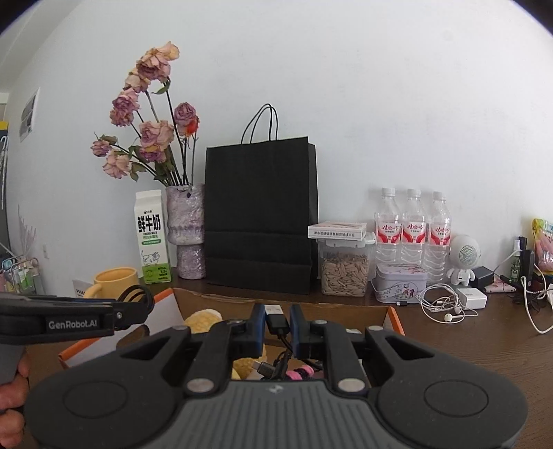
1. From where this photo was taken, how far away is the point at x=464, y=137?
463 millimetres
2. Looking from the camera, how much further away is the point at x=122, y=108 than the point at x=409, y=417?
394 millimetres
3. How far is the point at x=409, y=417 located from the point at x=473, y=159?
676 millimetres
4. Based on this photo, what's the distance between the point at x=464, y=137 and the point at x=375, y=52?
309 millimetres
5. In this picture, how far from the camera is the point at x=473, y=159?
468 millimetres
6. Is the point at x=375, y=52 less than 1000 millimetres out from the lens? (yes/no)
yes
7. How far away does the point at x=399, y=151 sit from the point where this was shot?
526 millimetres
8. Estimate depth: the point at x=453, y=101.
448 millimetres
